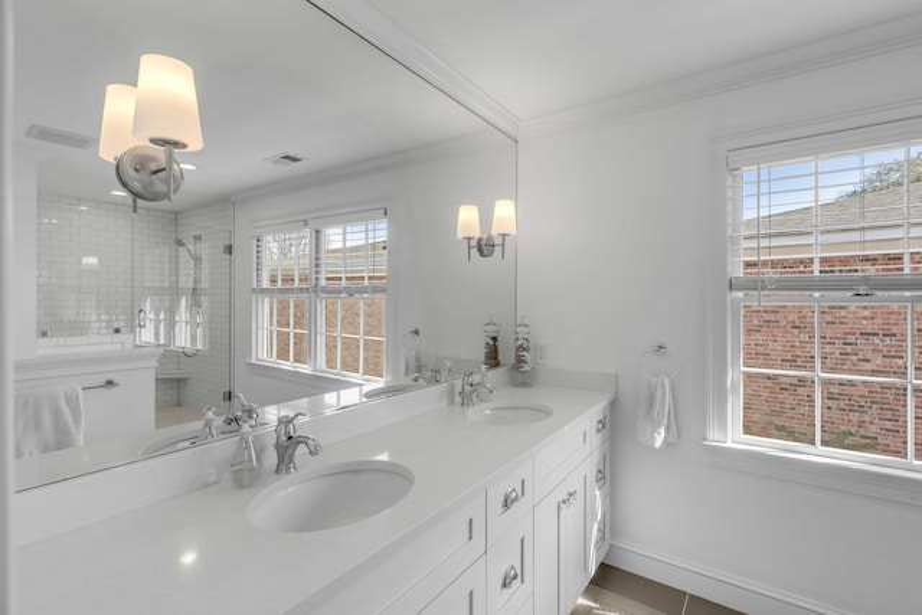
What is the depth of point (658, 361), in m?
2.224
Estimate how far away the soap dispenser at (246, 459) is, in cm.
115.7
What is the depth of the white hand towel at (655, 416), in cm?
214.6
